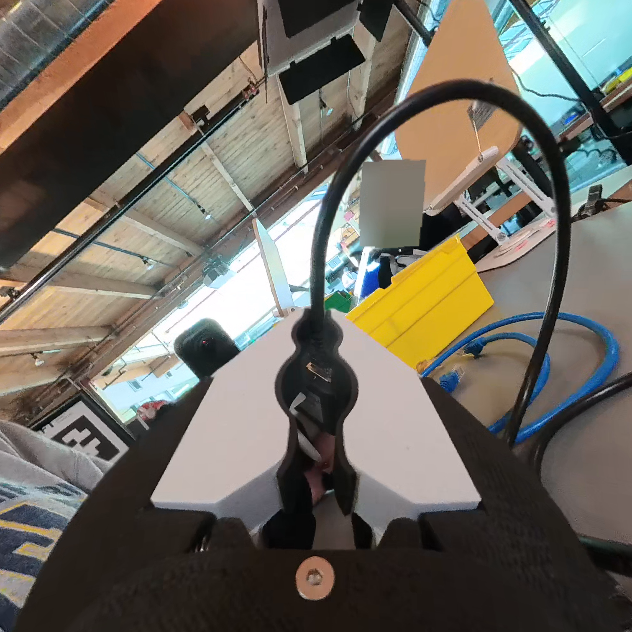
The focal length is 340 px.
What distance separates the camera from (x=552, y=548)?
0.053 m

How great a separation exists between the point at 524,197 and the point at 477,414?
0.726m

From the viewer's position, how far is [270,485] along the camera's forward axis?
6.6 centimetres

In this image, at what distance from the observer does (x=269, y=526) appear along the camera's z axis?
0.219 m

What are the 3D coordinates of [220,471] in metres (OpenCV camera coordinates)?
(-0.020, 0.033, 0.068)

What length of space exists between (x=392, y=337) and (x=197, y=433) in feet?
1.124

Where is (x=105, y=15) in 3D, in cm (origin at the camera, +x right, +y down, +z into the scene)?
(-118.8, -167.2, 207.8)

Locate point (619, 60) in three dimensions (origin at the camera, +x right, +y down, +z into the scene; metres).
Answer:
(2.970, -2.458, 3.512)

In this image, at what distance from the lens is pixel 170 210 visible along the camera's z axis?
494.6 cm

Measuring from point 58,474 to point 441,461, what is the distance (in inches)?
15.95

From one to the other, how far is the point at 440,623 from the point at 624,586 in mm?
109

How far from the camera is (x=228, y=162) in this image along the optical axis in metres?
5.021

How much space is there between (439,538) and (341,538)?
0.661ft

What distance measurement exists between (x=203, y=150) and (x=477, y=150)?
4503mm

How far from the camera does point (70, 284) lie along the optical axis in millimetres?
4387

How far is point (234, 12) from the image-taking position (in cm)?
229.2

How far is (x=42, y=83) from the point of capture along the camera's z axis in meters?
2.108

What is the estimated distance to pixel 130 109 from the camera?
2.295 metres
